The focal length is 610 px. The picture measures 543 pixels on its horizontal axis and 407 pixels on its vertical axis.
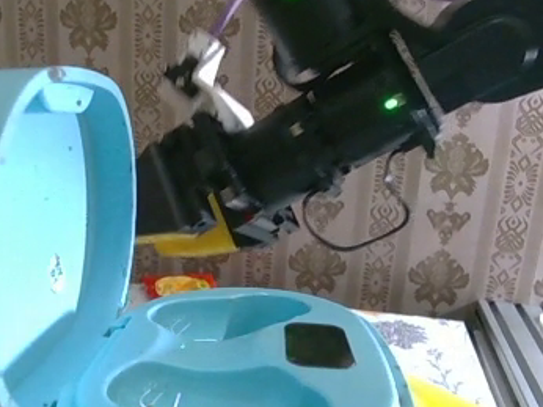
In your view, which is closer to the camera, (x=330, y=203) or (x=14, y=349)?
(x=14, y=349)

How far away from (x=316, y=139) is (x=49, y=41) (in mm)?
465

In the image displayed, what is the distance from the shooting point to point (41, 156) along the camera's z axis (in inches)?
3.23

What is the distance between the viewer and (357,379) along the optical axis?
0.243ft

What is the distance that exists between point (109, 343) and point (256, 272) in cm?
66.8

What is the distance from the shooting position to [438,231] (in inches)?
27.90

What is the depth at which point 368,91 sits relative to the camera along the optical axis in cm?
34.6

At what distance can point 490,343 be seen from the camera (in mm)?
648

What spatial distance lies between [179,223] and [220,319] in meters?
0.261

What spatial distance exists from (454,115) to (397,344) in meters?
0.251

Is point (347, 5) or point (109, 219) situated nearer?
point (109, 219)

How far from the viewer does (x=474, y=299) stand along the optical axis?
2.391ft

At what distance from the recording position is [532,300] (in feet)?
2.371

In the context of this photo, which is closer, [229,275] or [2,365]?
[2,365]

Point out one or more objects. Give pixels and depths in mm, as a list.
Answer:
- pale blue charging case (244, 403): 74 mm

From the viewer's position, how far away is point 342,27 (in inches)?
13.25

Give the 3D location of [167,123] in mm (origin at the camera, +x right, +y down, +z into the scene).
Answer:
(-123, -94, 709)

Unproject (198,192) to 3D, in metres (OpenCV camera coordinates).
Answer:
(-0.043, -0.007, 0.358)
